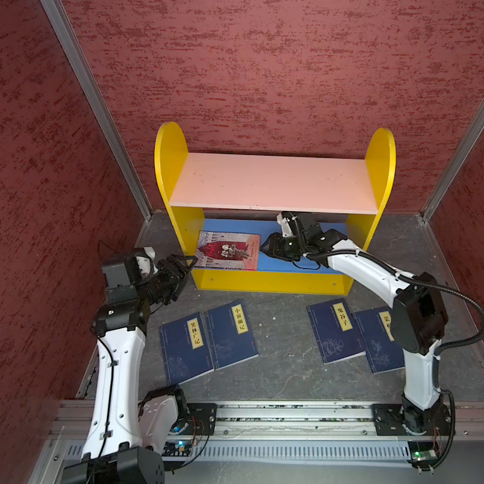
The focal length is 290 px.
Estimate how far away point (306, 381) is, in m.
0.820
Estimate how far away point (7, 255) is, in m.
0.615
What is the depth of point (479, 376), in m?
0.835
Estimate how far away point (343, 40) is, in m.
0.769
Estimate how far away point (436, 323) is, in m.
0.537
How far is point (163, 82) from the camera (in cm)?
85.7
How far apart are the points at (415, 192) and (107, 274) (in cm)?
112.9
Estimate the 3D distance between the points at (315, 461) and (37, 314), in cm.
75.1
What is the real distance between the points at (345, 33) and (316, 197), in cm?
44.2
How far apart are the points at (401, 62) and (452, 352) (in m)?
0.853
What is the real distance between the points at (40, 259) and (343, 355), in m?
0.827
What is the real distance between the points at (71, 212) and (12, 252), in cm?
21.1
